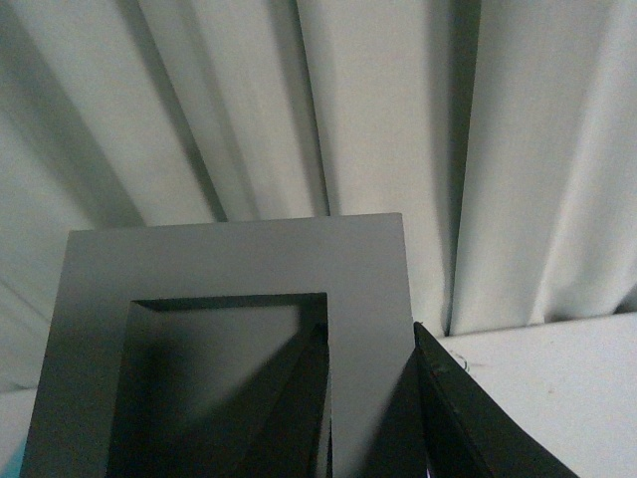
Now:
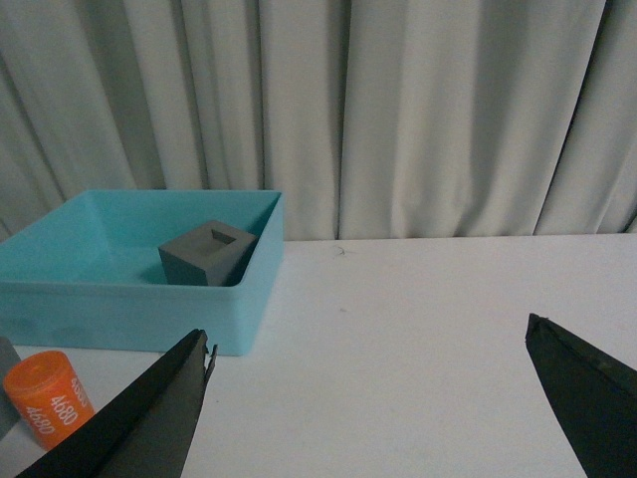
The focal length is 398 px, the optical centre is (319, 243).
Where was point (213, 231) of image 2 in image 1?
hidden
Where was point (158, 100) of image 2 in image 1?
[157, 218]
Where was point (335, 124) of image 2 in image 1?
[447, 200]
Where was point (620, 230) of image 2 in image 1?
out of view
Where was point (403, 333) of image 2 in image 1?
out of view
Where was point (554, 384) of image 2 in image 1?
on the gripper
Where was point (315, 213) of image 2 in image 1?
[415, 313]
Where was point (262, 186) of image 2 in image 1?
hidden
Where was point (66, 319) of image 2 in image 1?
out of view
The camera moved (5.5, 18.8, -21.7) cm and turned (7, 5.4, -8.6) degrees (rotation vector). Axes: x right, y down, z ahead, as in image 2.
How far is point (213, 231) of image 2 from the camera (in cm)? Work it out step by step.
In image 1: hidden, so can't triangulate
Estimated depth ≈ 53.0 cm
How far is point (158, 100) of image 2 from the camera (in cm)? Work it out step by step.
In image 1: (157, 218)
Lens distortion: small
With the camera's turn undone = (157, 218) rotated by (-7, -5.4, 8.6) degrees = (114, 239)
Disparity in y = 239 − 100 = 139 px
Pixels from centre = 239 − 243 = -4 px
Depth = (focal length × move down − pixels from centre × move ahead) / disparity = (398 × 18.8 − (-4) × (-21.7)) / 139 = (7482.4 − 86.8) / 139 = 7395.6 / 139 = 53.2 cm
